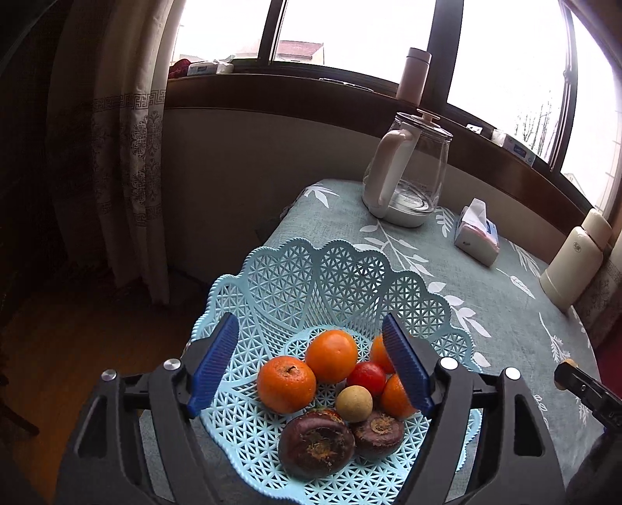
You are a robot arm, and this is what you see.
the small tan fruit @ (353, 403) → the red fruit @ (366, 377) length = 30 mm.
distance between point (406, 358) and point (103, 260) = 1464 mm.
depth to the small tan fruit @ (353, 403) = 128 mm.
depth to point (134, 240) = 740 mm.
3D distance between point (456, 173) and point (290, 164) = 455 mm.
the red fruit @ (366, 377) or point (412, 294) in front = The red fruit @ (366, 377).
point (456, 173) depth (from camera) = 520 mm.
Euclidean distance point (412, 294) to point (228, 90) = 692 mm.
